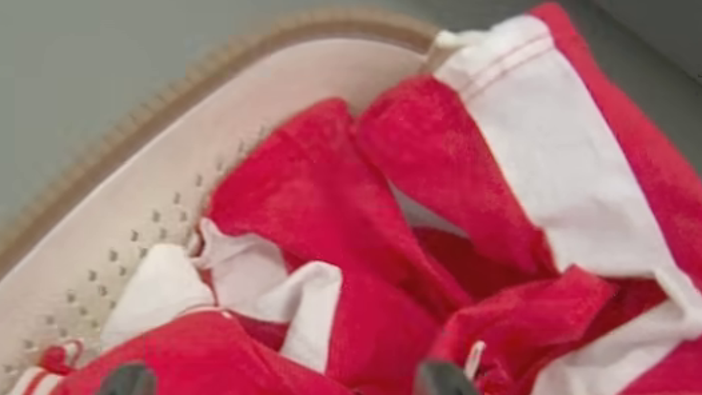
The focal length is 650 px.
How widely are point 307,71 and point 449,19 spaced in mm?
218

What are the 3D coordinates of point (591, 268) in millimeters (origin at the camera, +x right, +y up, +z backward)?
(88, -27, -250)

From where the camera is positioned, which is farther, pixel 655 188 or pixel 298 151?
pixel 298 151

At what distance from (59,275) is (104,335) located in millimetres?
40

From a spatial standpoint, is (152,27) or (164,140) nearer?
(164,140)

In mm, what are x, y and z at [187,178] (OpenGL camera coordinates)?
(-70, 8, -279)

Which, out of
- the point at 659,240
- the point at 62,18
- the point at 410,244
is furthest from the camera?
the point at 62,18

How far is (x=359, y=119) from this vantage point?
0.959 feet

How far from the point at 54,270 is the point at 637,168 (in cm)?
21.6

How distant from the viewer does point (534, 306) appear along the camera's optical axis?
0.791 feet

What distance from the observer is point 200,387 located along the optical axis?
21.6 cm

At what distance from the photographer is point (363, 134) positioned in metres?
0.280

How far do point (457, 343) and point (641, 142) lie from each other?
0.095 m

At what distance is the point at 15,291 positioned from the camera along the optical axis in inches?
8.76

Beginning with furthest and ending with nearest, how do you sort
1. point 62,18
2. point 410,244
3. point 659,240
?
point 62,18 → point 410,244 → point 659,240

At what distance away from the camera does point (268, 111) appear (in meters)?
0.293

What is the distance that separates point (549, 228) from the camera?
0.834 feet

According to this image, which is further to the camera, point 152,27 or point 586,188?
point 152,27

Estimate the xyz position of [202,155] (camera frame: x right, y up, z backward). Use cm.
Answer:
(-6.3, 1.8, -27.8)

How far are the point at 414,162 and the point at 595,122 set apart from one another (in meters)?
0.065

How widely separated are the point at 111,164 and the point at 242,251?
8.7 cm

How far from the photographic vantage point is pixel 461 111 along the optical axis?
10.09 inches

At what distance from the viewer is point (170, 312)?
0.884 ft
